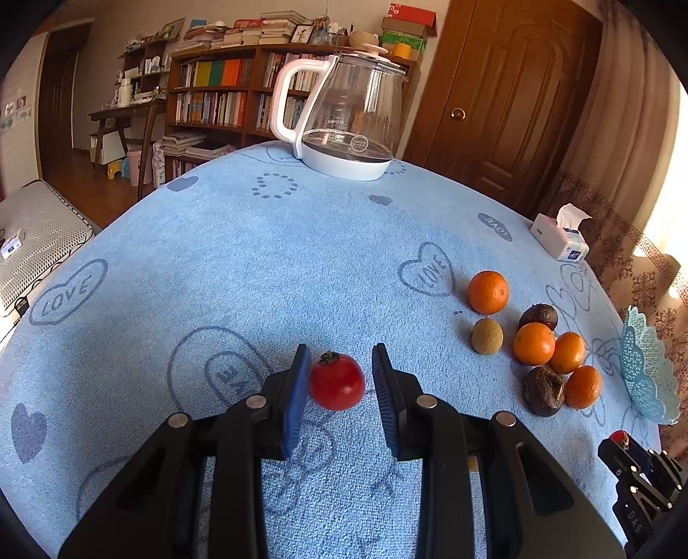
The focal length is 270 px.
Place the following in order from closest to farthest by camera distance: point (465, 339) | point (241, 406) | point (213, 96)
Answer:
point (241, 406) → point (465, 339) → point (213, 96)

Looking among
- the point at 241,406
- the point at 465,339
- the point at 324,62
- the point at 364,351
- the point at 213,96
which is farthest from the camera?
the point at 213,96

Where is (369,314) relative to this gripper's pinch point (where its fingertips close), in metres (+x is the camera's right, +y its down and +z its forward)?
(0.020, -0.013, 0.051)

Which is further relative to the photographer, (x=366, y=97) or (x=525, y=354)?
(x=366, y=97)

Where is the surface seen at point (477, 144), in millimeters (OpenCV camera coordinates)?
(715, -727, 1107)

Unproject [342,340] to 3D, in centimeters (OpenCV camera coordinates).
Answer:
(0.1, 3.5, 16.2)

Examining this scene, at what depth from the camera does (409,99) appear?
1049 mm

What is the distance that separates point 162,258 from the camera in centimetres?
16.4

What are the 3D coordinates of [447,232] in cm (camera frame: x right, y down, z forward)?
(13.1, -6.3, 30.1)

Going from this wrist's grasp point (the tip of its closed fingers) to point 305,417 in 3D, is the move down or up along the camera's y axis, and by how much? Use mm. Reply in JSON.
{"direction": "down", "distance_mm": 33}

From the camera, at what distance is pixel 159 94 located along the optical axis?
1.18 metres

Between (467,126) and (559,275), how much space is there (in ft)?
3.74

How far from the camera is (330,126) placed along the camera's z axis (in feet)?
1.06

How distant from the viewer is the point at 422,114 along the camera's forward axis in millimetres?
1128

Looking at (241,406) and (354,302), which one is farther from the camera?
(354,302)

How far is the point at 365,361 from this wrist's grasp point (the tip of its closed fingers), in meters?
0.03

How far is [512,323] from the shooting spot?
0.702ft

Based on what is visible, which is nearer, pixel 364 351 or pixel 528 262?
pixel 364 351

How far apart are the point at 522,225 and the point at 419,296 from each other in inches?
15.40

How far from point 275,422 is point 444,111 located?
1.48 metres

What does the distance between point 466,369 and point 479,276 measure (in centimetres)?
8.4

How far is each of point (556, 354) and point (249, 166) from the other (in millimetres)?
400

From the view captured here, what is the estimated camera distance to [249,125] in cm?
127.0

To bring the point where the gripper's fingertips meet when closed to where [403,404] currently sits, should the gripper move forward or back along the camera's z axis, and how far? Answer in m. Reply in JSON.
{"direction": "back", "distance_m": 0.054}

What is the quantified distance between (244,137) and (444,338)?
1608 mm

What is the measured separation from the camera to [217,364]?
126 millimetres

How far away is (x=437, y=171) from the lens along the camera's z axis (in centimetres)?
127.1
